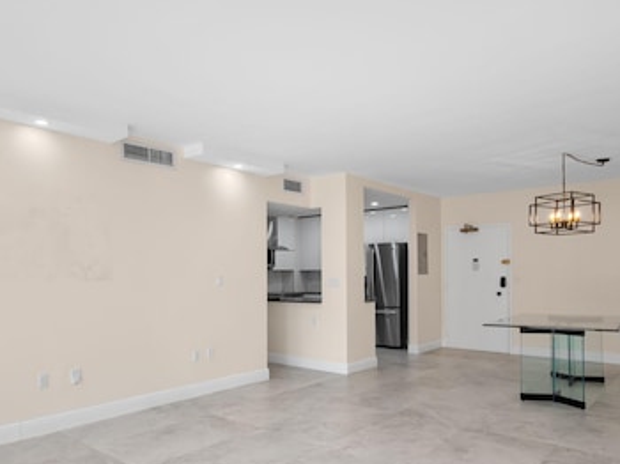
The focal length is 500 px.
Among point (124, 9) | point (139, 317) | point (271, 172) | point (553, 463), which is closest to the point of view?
point (124, 9)

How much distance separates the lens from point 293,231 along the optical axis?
8.61 metres

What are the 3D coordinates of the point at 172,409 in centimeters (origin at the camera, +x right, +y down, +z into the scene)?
(-134, 174, 459)

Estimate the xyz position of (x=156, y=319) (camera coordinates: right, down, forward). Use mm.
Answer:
(-1547, 884, 4794)

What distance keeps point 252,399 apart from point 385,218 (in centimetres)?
496

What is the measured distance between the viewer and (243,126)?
15.2ft

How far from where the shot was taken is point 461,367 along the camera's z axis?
7334 millimetres

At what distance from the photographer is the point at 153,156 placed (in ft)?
15.9

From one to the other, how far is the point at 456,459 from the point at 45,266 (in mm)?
3486

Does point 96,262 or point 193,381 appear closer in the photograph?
point 96,262

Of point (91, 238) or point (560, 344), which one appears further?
point (560, 344)

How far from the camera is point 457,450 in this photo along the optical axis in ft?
12.6

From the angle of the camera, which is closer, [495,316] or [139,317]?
[139,317]

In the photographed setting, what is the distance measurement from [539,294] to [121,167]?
6.69m

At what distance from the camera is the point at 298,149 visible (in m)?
5.60

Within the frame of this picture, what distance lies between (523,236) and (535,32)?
232 inches

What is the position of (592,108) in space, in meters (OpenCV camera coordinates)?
(2.22, -0.97, 4.75)

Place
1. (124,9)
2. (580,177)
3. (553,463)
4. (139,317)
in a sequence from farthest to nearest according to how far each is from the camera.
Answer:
(580,177) → (139,317) → (553,463) → (124,9)

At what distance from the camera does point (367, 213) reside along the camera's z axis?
953 centimetres

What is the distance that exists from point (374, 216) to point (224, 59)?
6477mm

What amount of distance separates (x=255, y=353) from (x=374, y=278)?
3410 millimetres

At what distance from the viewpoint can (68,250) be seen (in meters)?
4.05

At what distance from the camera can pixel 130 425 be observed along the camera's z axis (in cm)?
403
